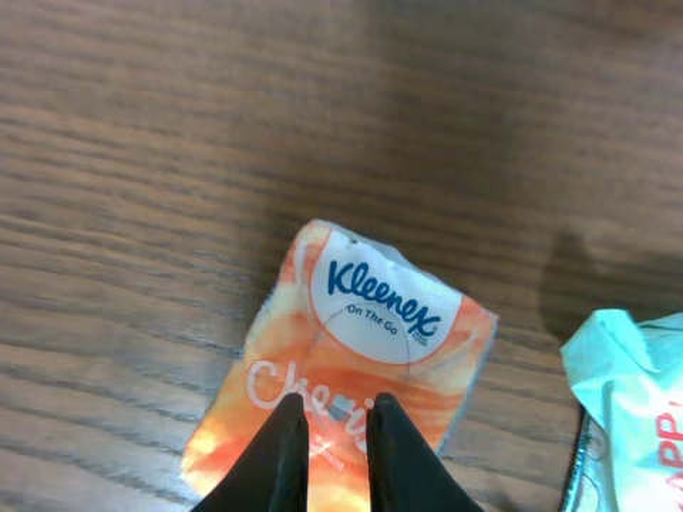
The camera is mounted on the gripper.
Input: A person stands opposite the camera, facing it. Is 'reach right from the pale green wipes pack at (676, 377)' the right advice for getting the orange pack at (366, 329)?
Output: yes
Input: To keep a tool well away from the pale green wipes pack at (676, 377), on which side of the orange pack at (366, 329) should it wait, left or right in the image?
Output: left
